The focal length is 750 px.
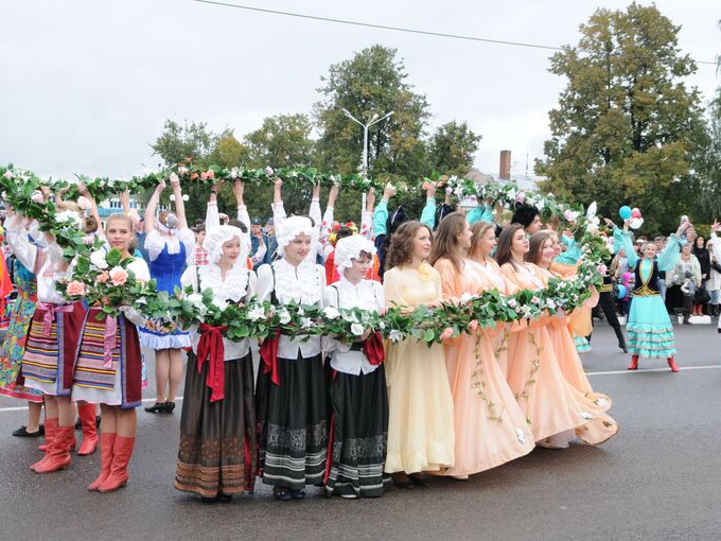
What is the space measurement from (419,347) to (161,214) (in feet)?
11.5

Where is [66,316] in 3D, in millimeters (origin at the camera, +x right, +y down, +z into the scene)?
(-2281, 357, 5805)

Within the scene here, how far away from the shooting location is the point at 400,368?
5.72m

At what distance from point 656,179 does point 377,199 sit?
2792 centimetres

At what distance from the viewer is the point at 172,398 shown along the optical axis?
7.82 m

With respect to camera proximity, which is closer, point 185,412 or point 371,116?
point 185,412

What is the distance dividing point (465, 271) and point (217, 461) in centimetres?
260

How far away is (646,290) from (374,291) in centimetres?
689

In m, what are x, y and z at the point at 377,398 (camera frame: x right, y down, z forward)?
(0.13, 0.93, 5.45)

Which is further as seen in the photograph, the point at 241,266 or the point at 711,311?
the point at 711,311

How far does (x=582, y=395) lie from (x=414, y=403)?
2094 mm

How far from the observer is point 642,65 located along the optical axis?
3477cm

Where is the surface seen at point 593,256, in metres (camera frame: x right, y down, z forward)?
(2.34, -0.14, 7.56)

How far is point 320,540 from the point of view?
4572 millimetres

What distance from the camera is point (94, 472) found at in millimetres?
5850

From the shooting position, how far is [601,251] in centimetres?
756

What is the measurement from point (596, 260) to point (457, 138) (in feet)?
119

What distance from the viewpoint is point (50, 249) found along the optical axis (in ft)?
18.4

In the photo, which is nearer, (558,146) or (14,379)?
(14,379)

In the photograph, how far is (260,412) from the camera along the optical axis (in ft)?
17.5

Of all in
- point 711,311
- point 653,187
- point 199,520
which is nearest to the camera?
point 199,520

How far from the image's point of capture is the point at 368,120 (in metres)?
42.8

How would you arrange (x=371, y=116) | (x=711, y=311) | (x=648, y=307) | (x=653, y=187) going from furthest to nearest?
(x=371, y=116) → (x=653, y=187) → (x=711, y=311) → (x=648, y=307)
